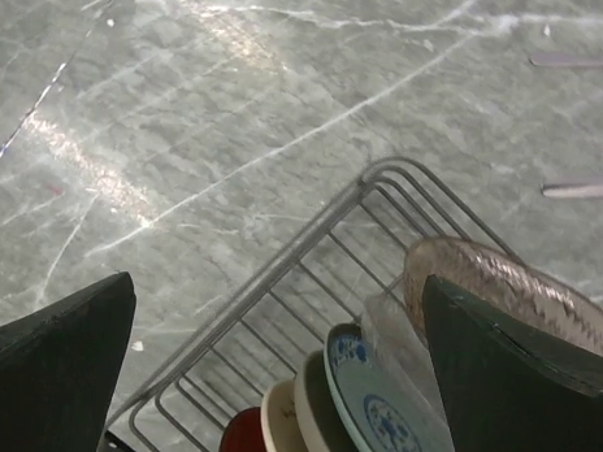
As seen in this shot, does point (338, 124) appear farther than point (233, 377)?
No

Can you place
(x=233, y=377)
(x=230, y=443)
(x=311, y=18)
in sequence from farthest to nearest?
(x=233, y=377) > (x=311, y=18) > (x=230, y=443)

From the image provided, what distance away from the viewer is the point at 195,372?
40.0 centimetres

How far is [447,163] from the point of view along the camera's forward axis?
1.236ft

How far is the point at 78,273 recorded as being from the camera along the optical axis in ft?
1.285

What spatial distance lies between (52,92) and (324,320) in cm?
26.6

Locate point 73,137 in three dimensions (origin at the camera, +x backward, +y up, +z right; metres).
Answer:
(-0.378, 0.067, -0.171)

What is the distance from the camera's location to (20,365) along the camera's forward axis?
0.291ft

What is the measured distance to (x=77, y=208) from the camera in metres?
0.385

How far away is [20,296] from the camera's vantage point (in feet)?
1.296

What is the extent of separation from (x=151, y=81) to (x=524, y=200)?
289 mm

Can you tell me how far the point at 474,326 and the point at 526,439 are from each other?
27 mm

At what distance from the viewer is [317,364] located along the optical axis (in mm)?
327

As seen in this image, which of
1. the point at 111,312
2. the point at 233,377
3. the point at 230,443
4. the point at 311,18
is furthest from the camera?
the point at 233,377

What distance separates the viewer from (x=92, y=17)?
0.367 m

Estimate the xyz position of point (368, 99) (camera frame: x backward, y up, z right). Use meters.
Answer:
(-0.372, 0.092, 0.049)

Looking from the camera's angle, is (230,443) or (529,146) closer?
(230,443)

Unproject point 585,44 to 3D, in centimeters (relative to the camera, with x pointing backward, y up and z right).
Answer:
(-36.5, 13.0, 20.3)

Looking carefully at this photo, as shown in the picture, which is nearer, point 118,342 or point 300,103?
point 118,342

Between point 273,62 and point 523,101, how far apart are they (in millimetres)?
183

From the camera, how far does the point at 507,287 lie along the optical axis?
0.278 metres

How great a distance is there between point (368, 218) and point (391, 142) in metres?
0.059

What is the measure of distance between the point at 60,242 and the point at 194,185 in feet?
0.374
